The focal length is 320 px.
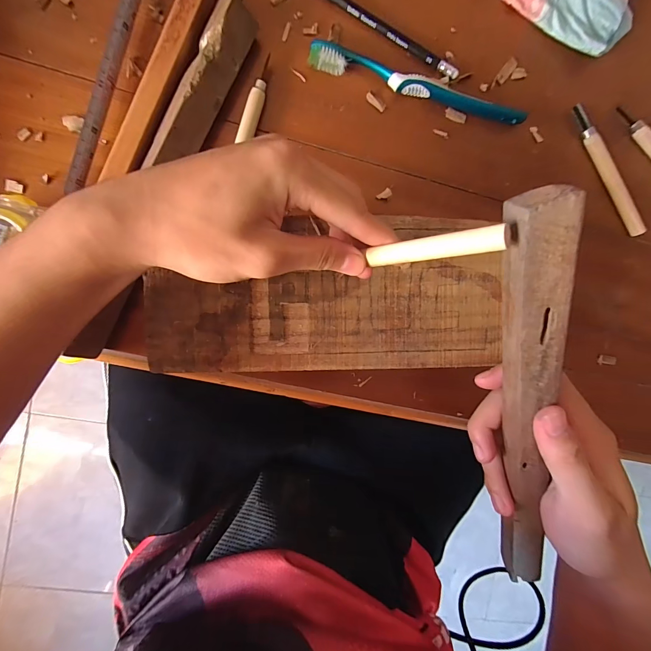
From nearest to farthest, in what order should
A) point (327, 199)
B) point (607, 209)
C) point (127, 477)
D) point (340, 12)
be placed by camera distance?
point (327, 199) → point (340, 12) → point (607, 209) → point (127, 477)

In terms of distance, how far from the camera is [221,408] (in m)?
0.367

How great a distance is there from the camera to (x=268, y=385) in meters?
0.279

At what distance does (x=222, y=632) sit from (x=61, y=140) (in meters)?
0.388

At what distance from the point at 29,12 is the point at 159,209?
245 millimetres

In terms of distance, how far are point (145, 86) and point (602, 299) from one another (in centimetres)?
42.7

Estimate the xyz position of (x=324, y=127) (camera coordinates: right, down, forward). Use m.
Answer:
(-0.001, -0.164, 0.269)

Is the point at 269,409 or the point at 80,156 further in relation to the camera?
the point at 269,409

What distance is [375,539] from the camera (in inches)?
14.15

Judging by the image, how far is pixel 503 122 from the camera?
0.283m

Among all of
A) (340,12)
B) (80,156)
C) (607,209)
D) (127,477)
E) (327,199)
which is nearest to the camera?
(327,199)

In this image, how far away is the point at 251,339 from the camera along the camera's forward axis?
23.4 centimetres

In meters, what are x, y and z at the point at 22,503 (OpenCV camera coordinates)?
(-0.867, 0.510, 0.928)

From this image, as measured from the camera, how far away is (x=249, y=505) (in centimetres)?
35.0

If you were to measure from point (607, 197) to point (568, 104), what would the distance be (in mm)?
90

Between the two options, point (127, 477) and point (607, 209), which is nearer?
point (607, 209)

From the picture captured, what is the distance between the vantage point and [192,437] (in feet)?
1.168

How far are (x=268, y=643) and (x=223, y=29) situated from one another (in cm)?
44.1

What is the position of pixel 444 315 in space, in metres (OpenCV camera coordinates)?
(0.091, -0.008, 0.248)

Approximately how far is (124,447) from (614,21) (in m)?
0.630

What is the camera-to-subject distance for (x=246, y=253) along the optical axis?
159 mm

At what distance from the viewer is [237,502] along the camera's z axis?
364 mm

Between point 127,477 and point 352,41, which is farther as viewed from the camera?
point 127,477
